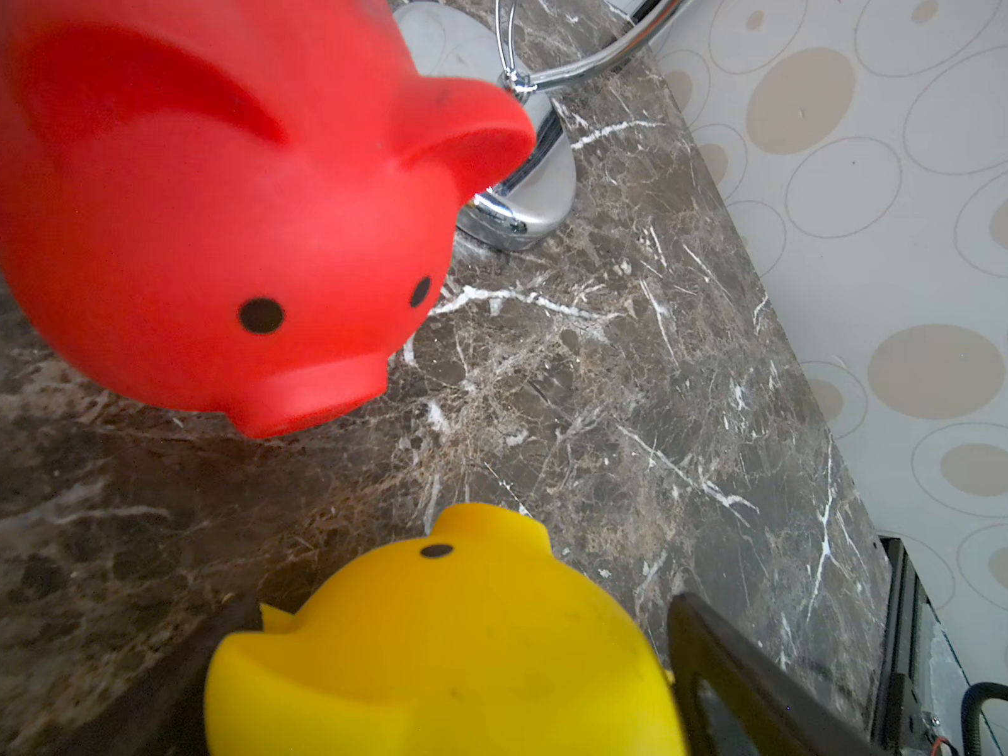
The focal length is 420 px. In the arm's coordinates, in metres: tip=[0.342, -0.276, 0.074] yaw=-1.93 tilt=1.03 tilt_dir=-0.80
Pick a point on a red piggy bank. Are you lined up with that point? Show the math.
Red piggy bank: pixel (223, 171)
Spot straight below the gripper: (460, 616)
Error right in the picture ≈ -0.064 m
Error up in the picture ≈ 0.059 m
Picture right, in the arm's axes = (cos(yaw), sin(yaw)) = (cos(-1.93), sin(-1.93)) = (-0.352, -0.936)
Picture up, in the arm's axes = (-sin(yaw), cos(yaw)) = (0.936, -0.352)
Move = error right × picture right + error up × picture up = -0.064 × (-0.352, -0.936) + 0.059 × (0.936, -0.352) = (0.078, 0.039) m
Target = tip + move = (0.342, -0.276) + (0.078, 0.039) = (0.420, -0.237) m
Length of the move = √(0.078² + 0.039²) = 0.087 m
Lined up (within 0.02 m)? 0.087 ≥ 0.02, so no
